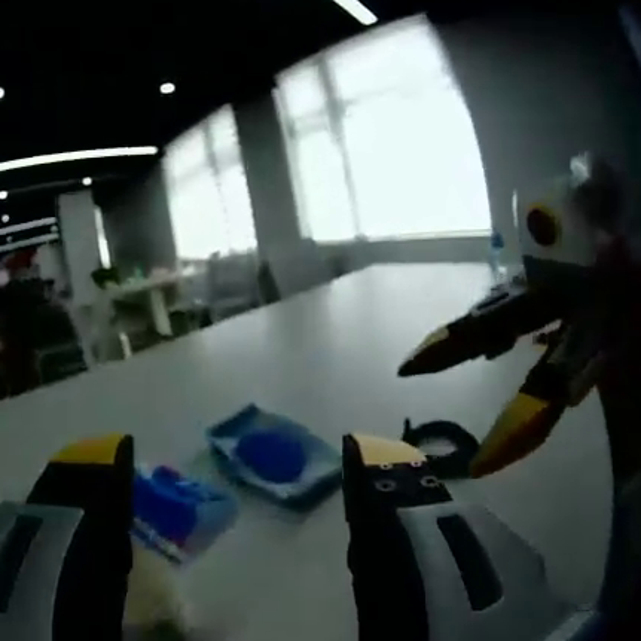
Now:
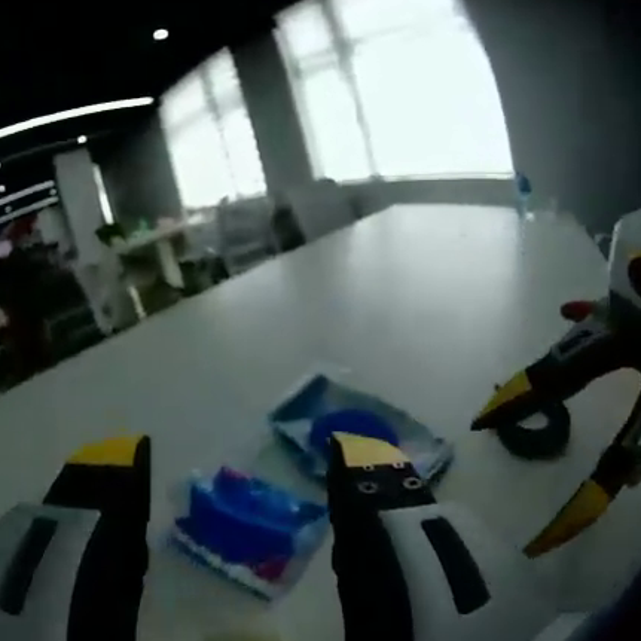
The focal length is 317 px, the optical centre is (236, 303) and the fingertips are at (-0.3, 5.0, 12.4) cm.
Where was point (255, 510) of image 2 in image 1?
[182, 494]
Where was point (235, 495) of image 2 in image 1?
[169, 484]
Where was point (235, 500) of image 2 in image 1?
[169, 487]
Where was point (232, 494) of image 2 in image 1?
[168, 483]
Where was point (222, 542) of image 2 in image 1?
[157, 520]
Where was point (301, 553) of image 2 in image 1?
[205, 526]
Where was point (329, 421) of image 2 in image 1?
[256, 439]
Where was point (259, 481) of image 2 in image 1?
[188, 475]
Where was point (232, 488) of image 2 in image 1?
[169, 479]
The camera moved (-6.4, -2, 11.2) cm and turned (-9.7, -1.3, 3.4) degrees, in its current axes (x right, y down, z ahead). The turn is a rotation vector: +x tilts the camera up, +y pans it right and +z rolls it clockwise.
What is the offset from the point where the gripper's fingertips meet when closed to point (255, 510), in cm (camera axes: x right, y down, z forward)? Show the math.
Match in image 1: (182, 494)
Lens distortion: significant, but it mostly cancels in the depth
With the camera's turn undone = (182, 494) rotated by (9.7, 1.3, -3.4) degrees = (202, 429)
Disparity in y = 429 − 510 = -81 px
Pixels from centre = 429 − 303 = 126 px
Depth = (focal length × move down − pixels from centre × move ahead) / disparity = (317 × (-2) − 126 × 11.2) / (-81) = (-634 − 1411.2) / (-81) = -2045.2 / (-81) = 25.2 cm
Right of the camera ≈ 1.8 cm
Down from the camera ≈ 19.6 cm
Offset = (right, down, depth) − fingertips = (1.8, 19.6, 25.2) − (-0.3, 5.0, 12.4) = (2.1, 14.6, 12.8) cm
If I closed now, would that point be between the fingertips? no
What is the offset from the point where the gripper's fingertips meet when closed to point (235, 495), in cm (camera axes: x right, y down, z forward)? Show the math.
Match in image 1: (169, 484)
Lens distortion: significant, but it mostly cancels in the depth
With the camera's turn undone = (169, 484) rotated by (9.7, 1.3, -3.4) degrees = (190, 421)
Disparity in y = 421 − 495 = -74 px
Pixels from centre = 421 − 303 = 118 px
Depth = (focal length × move down − pixels from centre × move ahead) / disparity = (317 × (-2) − 118 × 11.2) / (-74) = (-634 − 1321.6) / (-74) = -1955.6 / (-74) = 26.4 cm
Right of the camera ≈ -0.1 cm
Down from the camera ≈ 18.5 cm
Offset = (right, down, depth) − fingertips = (-0.1, 18.5, 26.4) − (-0.3, 5.0, 12.4) = (0.2, 13.5, 14.0) cm
If I closed now, would that point be between the fingertips? no
